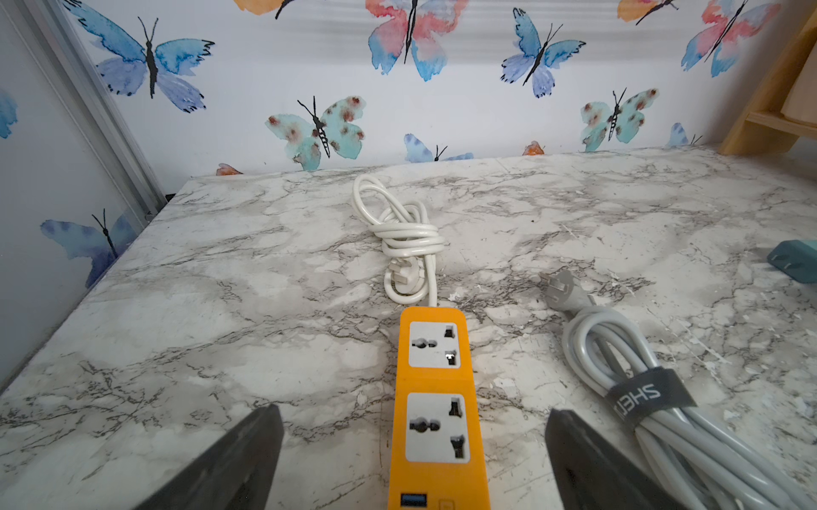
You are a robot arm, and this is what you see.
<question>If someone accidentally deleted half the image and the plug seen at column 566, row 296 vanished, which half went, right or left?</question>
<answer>right</answer>
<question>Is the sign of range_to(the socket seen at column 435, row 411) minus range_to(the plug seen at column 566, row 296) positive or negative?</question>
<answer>negative</answer>
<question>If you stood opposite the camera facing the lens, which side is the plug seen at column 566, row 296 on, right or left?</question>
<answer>left</answer>
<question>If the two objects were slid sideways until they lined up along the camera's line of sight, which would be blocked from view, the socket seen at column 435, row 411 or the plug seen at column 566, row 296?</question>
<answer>the plug</answer>
